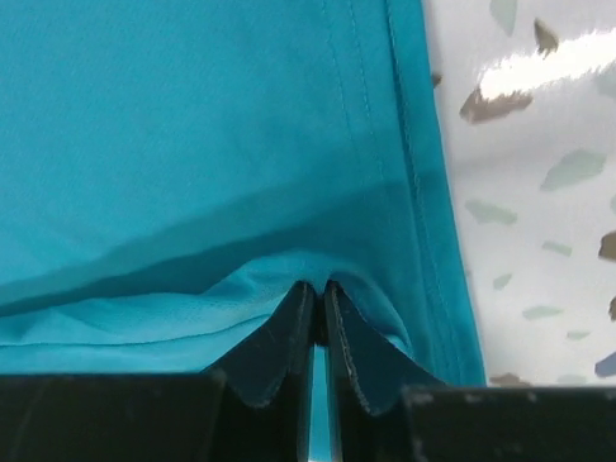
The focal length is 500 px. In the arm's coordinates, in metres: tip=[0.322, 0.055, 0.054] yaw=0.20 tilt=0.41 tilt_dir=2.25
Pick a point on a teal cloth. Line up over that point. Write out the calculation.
Teal cloth: at (173, 123)
Spot straight below the gripper: (341, 224)
Gap right in the picture ≈ -0.062 m
Gap up in the picture ≈ 0.035 m
Picture right, in the arm's axes = (cos(yaw), sin(yaw)) = (cos(0.20), sin(0.20)) = (0.980, 0.199)
Picture up, in the arm's axes = (-sin(yaw), cos(yaw)) = (-0.199, 0.980)
Move = gap right × picture right + gap up × picture up = -0.062 × (0.980, 0.199) + 0.035 × (-0.199, 0.980) = (-0.068, 0.022) m
New position = tip + move = (0.322, 0.055) + (-0.068, 0.022) = (0.254, 0.077) m
Length of the move = √((-0.068)² + 0.022²) = 0.071 m
Lined up before moving (within 0.02 m)? 0.071 ≥ 0.02, so no
